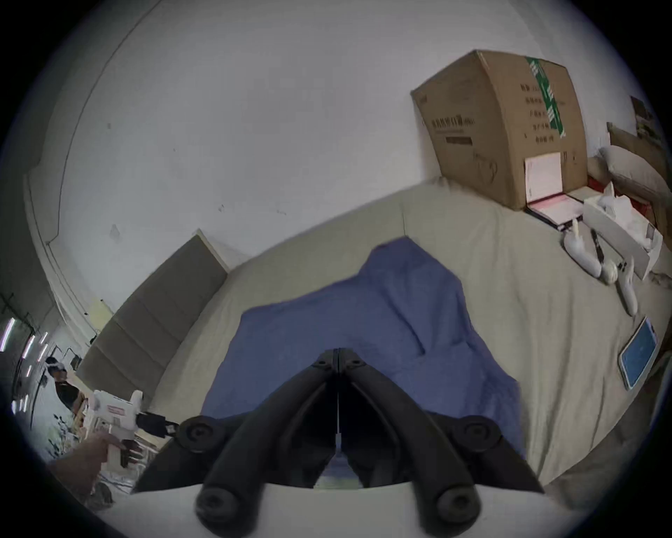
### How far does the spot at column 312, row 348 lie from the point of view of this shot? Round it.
I'd estimate 16 in.

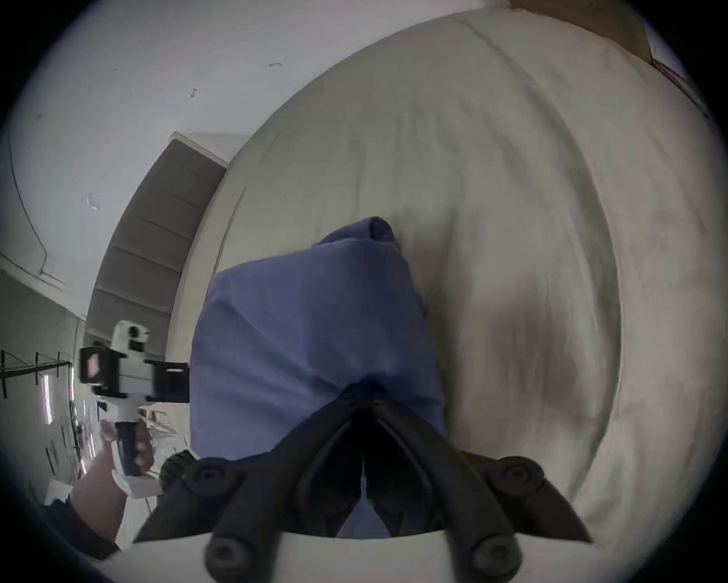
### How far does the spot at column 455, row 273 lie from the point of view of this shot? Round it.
I'd estimate 4 in.

